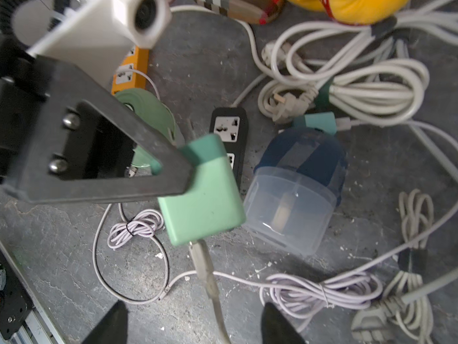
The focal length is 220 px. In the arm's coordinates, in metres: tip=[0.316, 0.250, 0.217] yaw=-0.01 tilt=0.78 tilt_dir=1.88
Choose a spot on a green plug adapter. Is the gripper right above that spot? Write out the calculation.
Green plug adapter: pixel (205, 212)
Where the gripper would land: (246, 270)
Offset right in the picture ≈ 0.002 m
Offset up in the picture ≈ 0.040 m
Picture right, in the arm's axes = (cos(yaw), sin(yaw)) = (cos(-0.01), sin(-0.01)) = (1.000, -0.010)
Picture up, in the arm's axes = (-sin(yaw), cos(yaw)) = (0.010, 1.000)
Move = offset right * picture right + offset up * picture up = 0.002 * (1.000, -0.010) + 0.040 * (0.010, 1.000) = (0.002, 0.040) m
New position = tip + move = (0.316, 0.250) + (0.002, 0.040) = (0.318, 0.290) m
Length of the move = sqrt(0.002^2 + 0.040^2) = 0.040 m
Lined up (within 0.02 m)? 0.040 >= 0.02, so no
